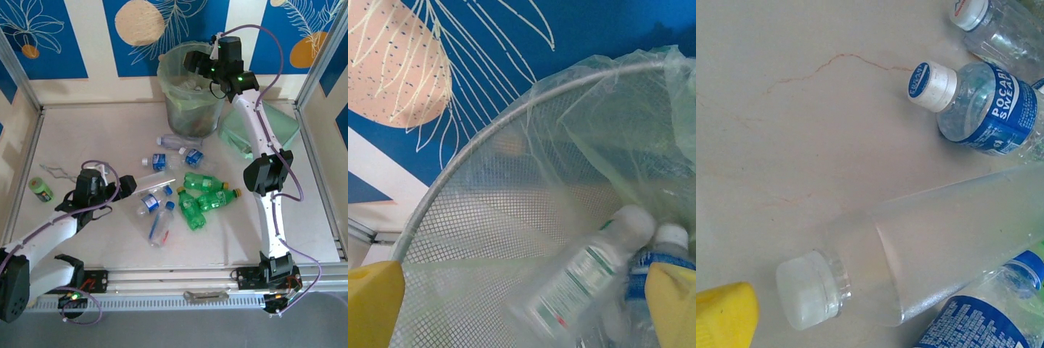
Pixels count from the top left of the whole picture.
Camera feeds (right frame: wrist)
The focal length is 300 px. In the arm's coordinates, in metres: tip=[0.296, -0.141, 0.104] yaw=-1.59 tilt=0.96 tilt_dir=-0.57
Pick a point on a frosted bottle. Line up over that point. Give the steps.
Frosted bottle: at (956, 230)
Spot straight below the gripper: (844, 294)
Offset right in the image ~ 0.055 m
Offset up in the image ~ 0.031 m
Image right, in the arm's axes = (cos(yaw), sin(yaw)) = (cos(-1.59), sin(-1.59)) = (-0.019, -1.000)
Image up, in the arm's axes = (-sin(yaw), cos(yaw)) = (1.000, -0.019)
Move = offset right * image right + offset up * image up = 0.055 * (-0.019, -1.000) + 0.031 * (1.000, -0.019) = (0.030, -0.056) m
Target = tip + move = (0.296, -0.141) + (0.030, -0.056) = (0.326, -0.197) m
Length of the move = sqrt(0.030**2 + (-0.056)**2) = 0.064 m
Already lined up (within 0.02 m)? 0.064 >= 0.02, so no
